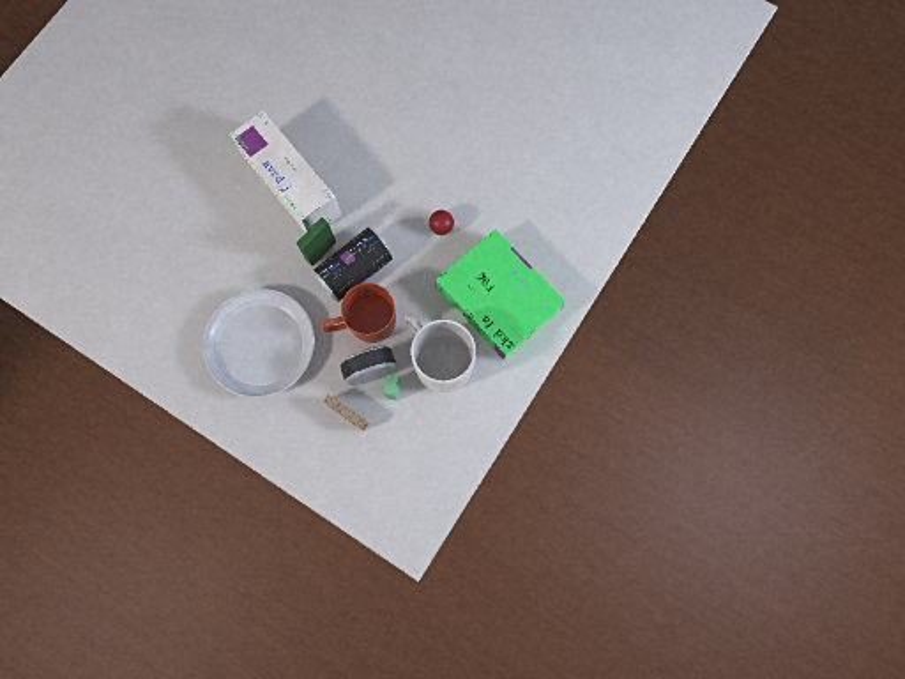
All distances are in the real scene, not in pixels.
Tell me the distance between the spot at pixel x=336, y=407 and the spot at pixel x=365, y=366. 9 centimetres
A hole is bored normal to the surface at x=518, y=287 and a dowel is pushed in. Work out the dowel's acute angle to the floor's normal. 0°
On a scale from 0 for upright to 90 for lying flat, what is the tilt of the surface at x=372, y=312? 90°
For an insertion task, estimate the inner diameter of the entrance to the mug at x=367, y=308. 8 centimetres
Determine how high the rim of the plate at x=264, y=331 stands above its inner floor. 2 centimetres
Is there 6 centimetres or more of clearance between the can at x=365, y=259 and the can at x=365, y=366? Yep
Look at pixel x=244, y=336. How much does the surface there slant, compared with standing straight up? 90°
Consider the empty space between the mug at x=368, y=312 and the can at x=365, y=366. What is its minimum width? 2 centimetres
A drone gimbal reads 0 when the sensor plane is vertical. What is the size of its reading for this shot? 77°
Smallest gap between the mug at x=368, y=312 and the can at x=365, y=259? 1 centimetre
